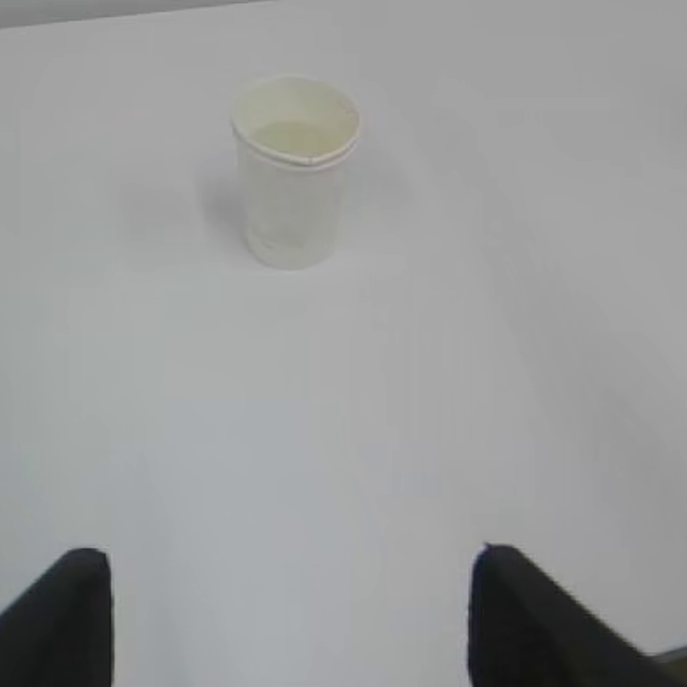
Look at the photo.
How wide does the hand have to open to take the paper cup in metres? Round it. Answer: 0.06 m
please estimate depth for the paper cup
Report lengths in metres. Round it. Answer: 0.44 m
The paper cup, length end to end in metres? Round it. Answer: 0.11 m
